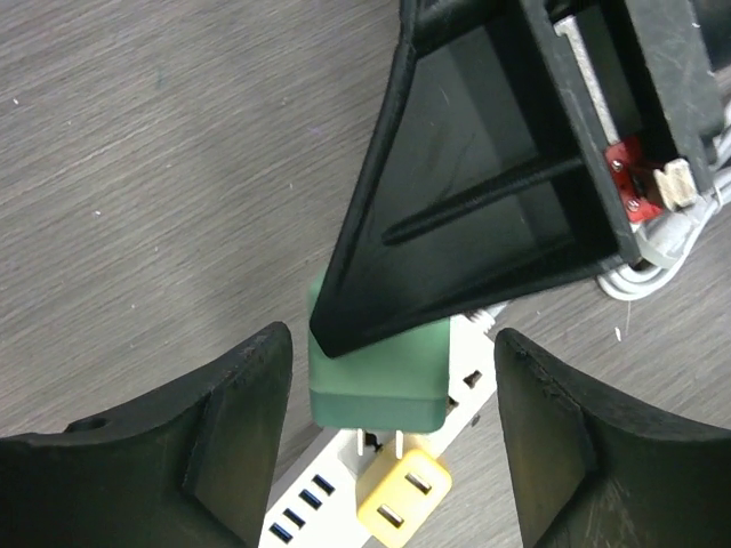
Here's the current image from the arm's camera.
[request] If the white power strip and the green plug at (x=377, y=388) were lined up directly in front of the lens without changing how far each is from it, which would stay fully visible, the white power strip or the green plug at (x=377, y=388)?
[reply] The green plug.
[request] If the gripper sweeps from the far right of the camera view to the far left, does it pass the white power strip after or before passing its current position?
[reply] After.
